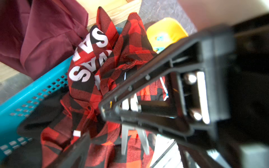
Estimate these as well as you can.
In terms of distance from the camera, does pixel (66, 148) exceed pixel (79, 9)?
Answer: No.
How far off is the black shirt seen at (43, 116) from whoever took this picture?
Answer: Approx. 17.4 cm.
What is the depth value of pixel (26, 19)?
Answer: Approx. 16.4 cm.
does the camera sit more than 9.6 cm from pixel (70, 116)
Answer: Yes.
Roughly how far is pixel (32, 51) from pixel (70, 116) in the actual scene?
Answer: Approx. 12.8 cm.
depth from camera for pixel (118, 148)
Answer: Approx. 18.0 cm.
